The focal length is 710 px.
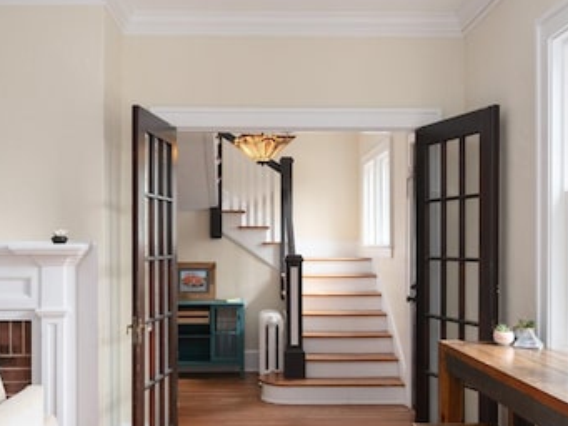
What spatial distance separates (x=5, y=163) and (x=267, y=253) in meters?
4.34

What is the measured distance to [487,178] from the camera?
12.8ft

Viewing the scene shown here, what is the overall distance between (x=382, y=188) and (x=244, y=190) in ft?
5.35

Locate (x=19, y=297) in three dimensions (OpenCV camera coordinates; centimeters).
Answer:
(-144, 46, 375)

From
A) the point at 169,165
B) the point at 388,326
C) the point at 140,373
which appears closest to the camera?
the point at 140,373

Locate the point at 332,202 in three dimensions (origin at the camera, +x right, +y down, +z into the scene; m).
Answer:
(0.57, -0.12, 8.46)

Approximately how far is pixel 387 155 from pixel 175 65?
131 inches

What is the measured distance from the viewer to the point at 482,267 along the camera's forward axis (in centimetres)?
389

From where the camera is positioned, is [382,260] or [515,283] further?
[382,260]

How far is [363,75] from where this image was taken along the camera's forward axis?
463cm

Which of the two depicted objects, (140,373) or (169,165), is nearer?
(140,373)

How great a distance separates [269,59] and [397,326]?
3.10m

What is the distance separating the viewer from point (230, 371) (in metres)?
7.47

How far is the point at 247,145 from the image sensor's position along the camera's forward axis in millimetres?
7477

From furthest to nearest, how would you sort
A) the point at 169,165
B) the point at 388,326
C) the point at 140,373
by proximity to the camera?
the point at 388,326 > the point at 169,165 > the point at 140,373

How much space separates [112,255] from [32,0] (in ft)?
4.91

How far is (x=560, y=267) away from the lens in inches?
133

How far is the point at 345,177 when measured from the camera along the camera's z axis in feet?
27.8

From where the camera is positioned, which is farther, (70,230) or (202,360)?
(202,360)

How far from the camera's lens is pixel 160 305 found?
13.7 ft

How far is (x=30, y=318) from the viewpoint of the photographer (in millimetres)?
3746

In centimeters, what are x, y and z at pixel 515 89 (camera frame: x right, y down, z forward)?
(122, -65, 385)

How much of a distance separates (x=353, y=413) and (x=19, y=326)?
116 inches
